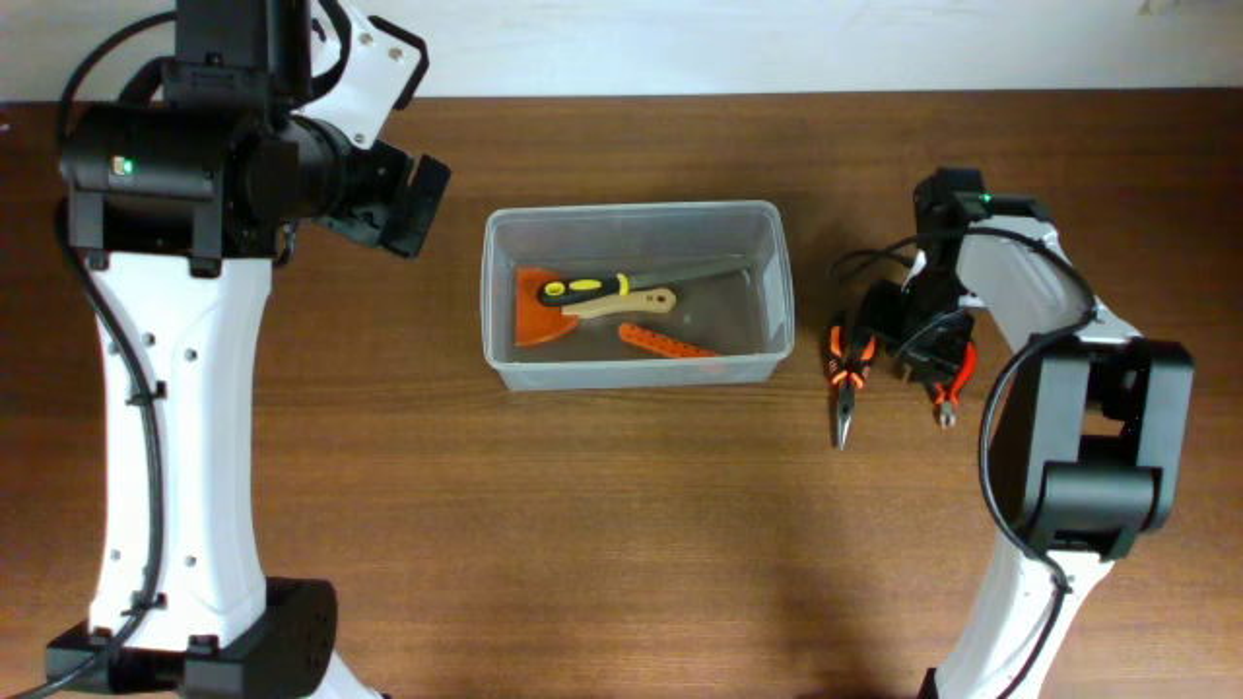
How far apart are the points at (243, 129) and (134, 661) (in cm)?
27.5
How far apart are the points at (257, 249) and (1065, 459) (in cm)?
46.3
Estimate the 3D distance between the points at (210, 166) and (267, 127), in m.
0.05
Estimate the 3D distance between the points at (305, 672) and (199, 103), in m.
0.29
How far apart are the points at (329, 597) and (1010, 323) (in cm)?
48.5
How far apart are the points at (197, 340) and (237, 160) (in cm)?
8.0
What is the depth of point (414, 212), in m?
0.57
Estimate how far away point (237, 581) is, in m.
0.41
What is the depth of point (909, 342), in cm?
85.8
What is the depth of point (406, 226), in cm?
57.4
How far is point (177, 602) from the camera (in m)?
0.39
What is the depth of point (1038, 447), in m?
0.53
